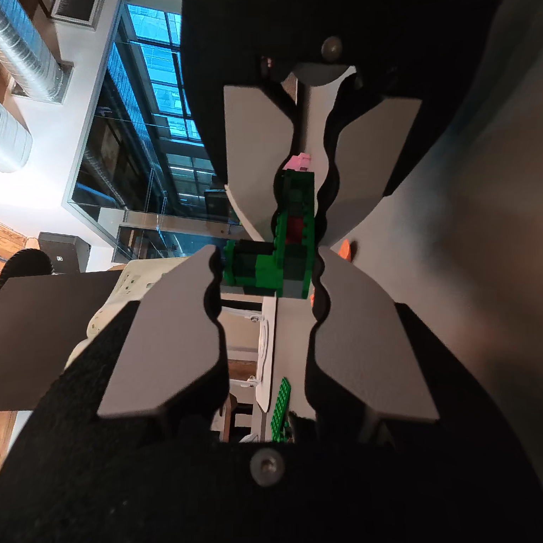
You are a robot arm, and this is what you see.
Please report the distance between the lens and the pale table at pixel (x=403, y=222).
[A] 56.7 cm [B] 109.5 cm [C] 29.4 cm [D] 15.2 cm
[D]

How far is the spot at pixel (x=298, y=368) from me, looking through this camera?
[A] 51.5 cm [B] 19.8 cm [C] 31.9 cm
[C]

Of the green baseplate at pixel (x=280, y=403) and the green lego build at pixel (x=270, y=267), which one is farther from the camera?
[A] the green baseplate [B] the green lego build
[A]

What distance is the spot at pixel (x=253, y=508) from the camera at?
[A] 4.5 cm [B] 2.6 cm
[A]

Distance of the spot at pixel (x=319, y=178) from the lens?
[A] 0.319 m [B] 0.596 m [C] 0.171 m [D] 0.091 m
[A]

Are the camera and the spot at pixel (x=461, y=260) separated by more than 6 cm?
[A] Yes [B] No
[A]

